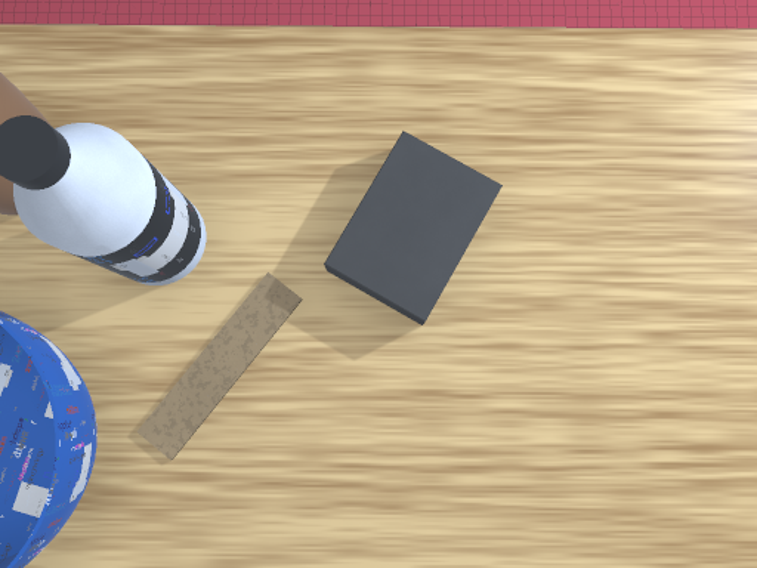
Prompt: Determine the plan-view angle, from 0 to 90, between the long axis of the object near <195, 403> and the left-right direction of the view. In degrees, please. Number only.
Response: 52

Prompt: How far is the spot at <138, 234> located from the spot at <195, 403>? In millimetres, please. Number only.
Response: 143

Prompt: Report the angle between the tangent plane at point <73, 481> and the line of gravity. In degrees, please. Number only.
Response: 5

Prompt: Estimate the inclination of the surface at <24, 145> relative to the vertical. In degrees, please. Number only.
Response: 90

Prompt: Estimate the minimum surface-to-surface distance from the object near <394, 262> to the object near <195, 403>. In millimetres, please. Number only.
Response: 26

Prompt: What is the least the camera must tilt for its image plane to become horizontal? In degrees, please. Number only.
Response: 8

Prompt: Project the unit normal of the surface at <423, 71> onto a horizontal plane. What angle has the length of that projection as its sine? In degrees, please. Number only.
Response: 0

